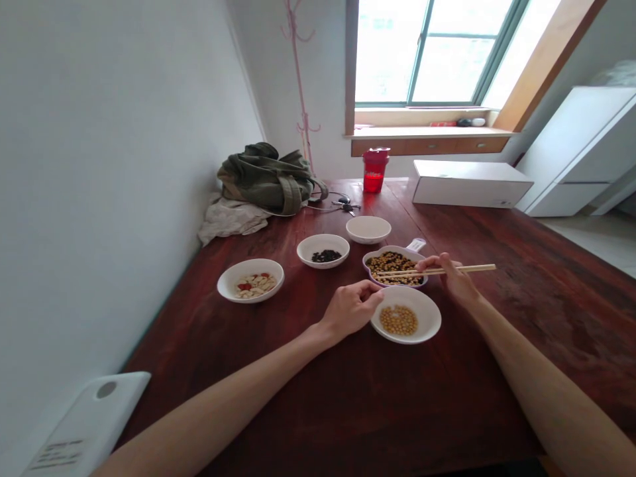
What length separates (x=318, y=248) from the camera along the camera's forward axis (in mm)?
541

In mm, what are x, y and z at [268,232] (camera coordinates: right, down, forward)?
(-142, -23, 640)

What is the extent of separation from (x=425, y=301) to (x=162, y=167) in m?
0.677

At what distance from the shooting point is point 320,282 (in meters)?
0.473

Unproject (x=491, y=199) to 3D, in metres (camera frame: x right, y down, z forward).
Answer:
(0.592, -0.177, 0.637)

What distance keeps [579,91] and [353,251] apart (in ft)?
7.657

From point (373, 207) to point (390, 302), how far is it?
0.454 metres

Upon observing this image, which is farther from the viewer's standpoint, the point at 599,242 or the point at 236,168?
the point at 599,242

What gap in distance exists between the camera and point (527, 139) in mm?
1635

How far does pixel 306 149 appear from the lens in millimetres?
1586

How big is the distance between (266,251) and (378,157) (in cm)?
56.1

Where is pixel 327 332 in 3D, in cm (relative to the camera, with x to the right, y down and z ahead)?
(1.6, 18.8, 32.1)

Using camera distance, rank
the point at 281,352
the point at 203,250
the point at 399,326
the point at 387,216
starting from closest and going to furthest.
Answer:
the point at 281,352 < the point at 399,326 < the point at 203,250 < the point at 387,216

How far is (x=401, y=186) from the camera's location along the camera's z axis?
2.803 ft

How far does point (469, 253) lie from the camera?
492 millimetres

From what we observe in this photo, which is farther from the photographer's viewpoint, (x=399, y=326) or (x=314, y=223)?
(x=314, y=223)

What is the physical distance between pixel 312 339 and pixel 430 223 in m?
0.529

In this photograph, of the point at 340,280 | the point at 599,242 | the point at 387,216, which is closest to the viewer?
the point at 340,280

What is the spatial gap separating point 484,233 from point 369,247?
0.354 metres

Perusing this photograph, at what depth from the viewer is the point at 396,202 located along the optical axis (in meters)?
0.733

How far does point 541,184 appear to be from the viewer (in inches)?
64.02

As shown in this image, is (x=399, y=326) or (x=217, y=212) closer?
(x=399, y=326)

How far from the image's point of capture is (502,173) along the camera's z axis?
0.626 metres
